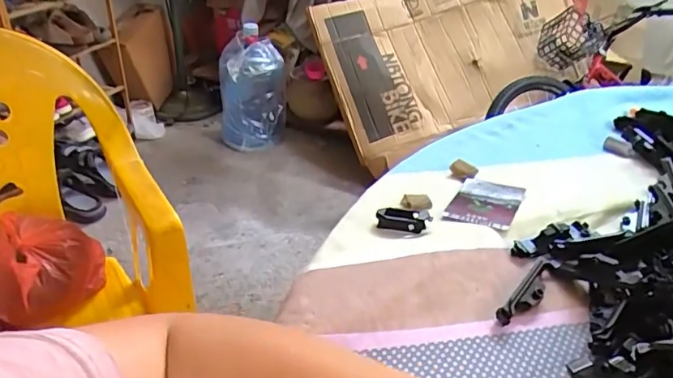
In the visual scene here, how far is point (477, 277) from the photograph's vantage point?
0.413 meters

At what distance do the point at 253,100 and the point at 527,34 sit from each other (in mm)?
1240

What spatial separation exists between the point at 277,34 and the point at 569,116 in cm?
215.8

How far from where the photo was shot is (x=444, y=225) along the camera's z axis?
47.0cm

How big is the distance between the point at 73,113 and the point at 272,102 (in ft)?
2.665

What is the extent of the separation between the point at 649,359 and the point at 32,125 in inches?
42.21

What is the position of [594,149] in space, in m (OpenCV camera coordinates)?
(0.309, -0.047, 0.615)

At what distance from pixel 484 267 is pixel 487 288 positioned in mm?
23

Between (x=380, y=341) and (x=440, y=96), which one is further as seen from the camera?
(x=440, y=96)

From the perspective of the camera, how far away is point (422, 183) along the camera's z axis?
54.1cm

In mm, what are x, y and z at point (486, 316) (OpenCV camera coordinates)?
(111, 95, 381)

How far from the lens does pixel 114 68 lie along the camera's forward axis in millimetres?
2361

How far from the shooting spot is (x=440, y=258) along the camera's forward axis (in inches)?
16.59

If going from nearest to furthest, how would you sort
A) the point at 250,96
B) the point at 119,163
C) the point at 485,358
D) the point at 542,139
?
the point at 485,358 → the point at 542,139 → the point at 119,163 → the point at 250,96

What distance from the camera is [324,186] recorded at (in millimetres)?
2172

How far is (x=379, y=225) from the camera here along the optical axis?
1.561 ft

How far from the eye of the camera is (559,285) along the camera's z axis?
41.5 cm

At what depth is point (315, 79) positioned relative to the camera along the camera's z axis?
2544 mm

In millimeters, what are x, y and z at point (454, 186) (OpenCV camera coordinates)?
(122, -2, 534)

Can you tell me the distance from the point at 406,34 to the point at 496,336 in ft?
6.934

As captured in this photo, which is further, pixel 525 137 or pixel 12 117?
pixel 12 117

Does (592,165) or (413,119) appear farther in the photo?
(413,119)

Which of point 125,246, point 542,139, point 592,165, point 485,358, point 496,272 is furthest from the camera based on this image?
point 125,246
